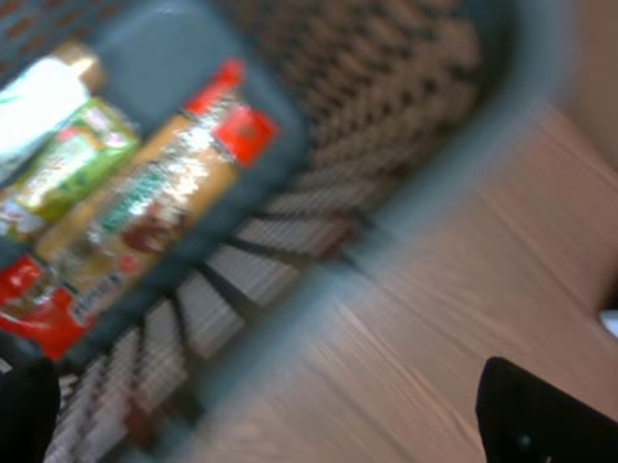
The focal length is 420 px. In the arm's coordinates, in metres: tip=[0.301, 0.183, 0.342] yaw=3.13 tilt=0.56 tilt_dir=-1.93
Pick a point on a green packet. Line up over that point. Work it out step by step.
Green packet: pixel (95, 143)
Going straight down, the gripper lands at: (203, 303)
Offset right in the picture ≈ -0.085 m
Offset up in the picture ≈ 0.124 m
Picture right, in the arm's axes = (cos(yaw), sin(yaw)) = (cos(3.13), sin(3.13)) = (-1.000, 0.012)
Picture up, in the arm's axes = (-sin(yaw), cos(yaw)) = (-0.012, -1.000)
Move = offset right · picture right + offset up · picture up = -0.085 · (-1.000, 0.012) + 0.124 · (-0.012, -1.000) = (0.084, -0.125) m
Target = tip + move = (0.301, 0.183) + (0.084, -0.125) = (0.385, 0.058) m
Length of the move = √(0.084² + (-0.125)²) = 0.151 m
Already lined up (within 0.02 m)? 0.151 ≥ 0.02, so no
